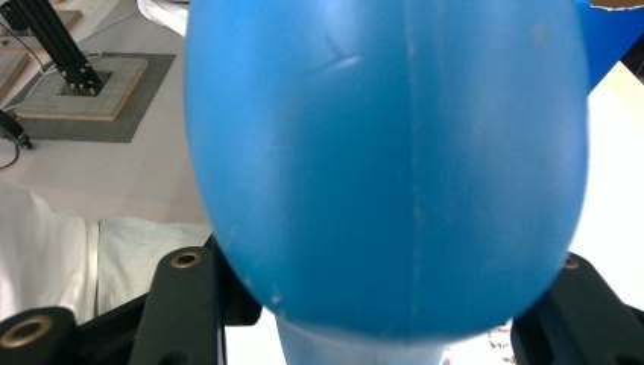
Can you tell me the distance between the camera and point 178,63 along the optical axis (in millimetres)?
1557

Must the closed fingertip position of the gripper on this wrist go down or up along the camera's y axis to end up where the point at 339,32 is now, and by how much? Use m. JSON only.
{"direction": "up", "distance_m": 0.028}

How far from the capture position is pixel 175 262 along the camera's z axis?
81mm

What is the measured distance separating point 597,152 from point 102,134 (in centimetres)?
147.1

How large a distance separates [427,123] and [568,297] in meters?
0.049

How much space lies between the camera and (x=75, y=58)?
125.1cm

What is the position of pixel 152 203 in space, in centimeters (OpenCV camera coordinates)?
(-56.3, 7.0, 109.7)

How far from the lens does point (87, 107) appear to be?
1306 millimetres

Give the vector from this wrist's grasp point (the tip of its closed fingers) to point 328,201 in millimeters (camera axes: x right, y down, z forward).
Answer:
(-8, -3, -59)

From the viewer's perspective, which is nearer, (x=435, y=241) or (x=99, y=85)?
(x=435, y=241)

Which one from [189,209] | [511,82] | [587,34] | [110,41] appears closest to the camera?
[511,82]

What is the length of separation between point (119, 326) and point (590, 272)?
10.7 centimetres

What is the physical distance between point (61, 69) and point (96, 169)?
1.451 feet

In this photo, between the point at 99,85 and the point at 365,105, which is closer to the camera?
the point at 365,105

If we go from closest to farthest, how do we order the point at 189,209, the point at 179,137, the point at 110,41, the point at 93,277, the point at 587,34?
the point at 587,34
the point at 93,277
the point at 189,209
the point at 179,137
the point at 110,41

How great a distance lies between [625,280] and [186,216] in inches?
41.30

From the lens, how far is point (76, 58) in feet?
4.119

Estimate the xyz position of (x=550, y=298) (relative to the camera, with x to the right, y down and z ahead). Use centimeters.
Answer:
(4.6, 2.3, 6.6)

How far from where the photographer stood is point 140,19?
1765mm

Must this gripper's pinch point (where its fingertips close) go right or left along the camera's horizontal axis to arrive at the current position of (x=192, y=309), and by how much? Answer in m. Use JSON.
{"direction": "left", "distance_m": 0.034}

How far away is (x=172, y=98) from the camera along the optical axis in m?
1.407

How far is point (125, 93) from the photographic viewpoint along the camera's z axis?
137.1cm

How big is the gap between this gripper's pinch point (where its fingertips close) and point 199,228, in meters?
0.405

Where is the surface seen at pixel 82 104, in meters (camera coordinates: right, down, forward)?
(-0.957, -0.312, 1.314)

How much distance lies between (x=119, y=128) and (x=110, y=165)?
0.598 ft

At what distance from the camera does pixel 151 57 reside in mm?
1564

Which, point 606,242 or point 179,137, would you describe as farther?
point 179,137
